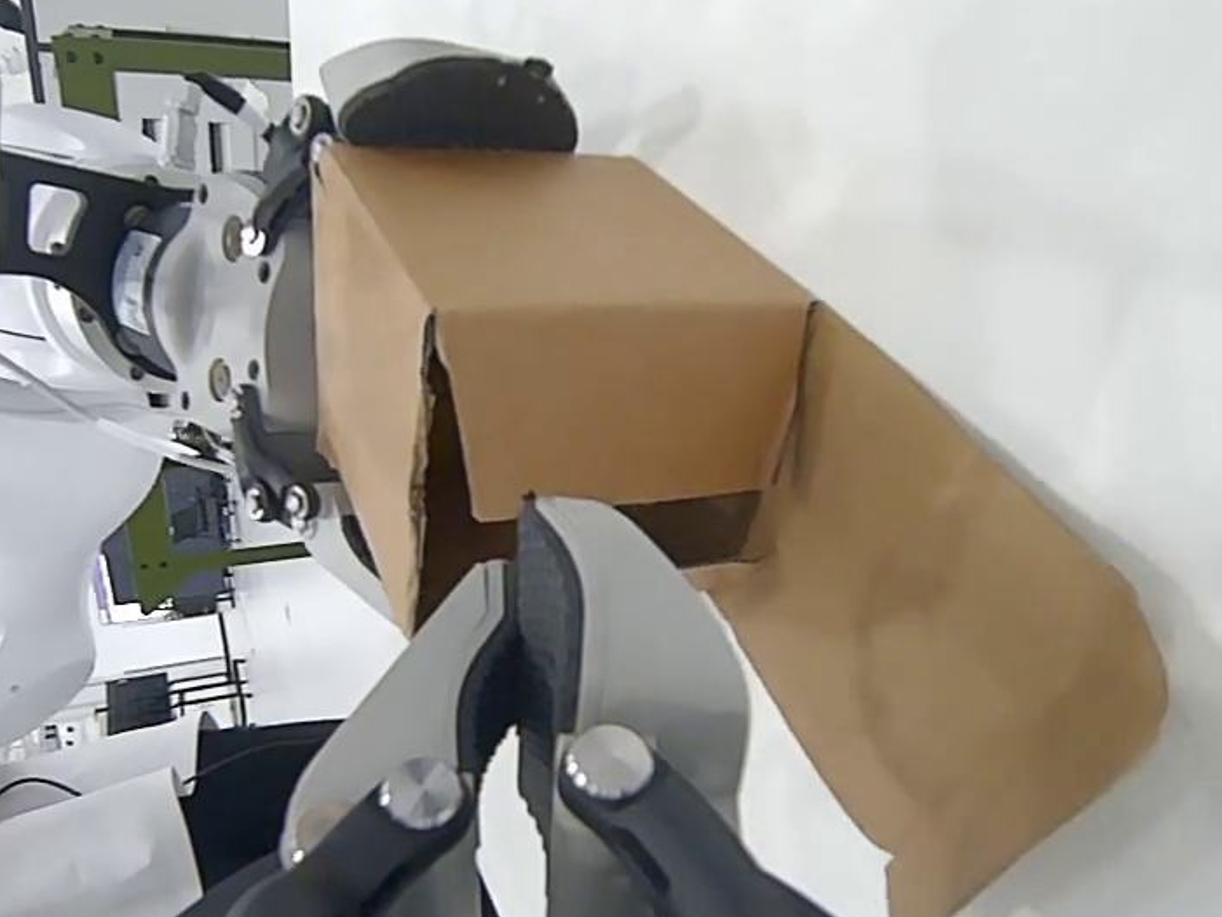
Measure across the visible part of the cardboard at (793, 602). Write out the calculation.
Real size ≈ 18.2 cm
Edges: (315, 236), (1071, 815)
Apparent size = sqrt((1071 - 315)^2 + (815 - 236)^2) = 952 px
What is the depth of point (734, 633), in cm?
19.2
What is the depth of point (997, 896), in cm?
13.9
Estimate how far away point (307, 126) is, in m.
0.201
